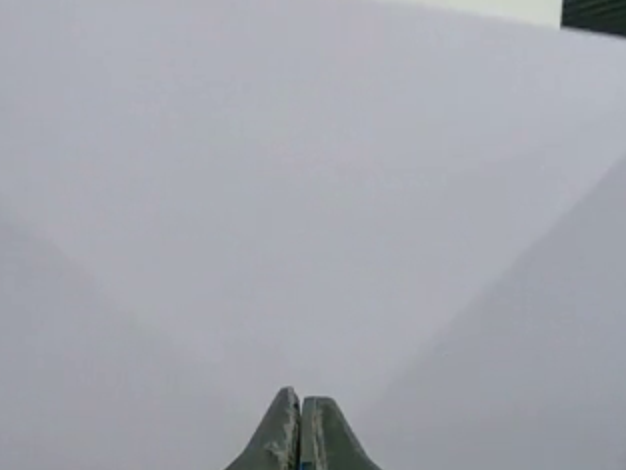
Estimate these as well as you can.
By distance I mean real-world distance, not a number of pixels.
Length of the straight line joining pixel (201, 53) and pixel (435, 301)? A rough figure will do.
around 0.40 m
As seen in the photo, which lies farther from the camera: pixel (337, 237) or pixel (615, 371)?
pixel (615, 371)
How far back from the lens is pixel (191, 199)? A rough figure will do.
around 0.85 m
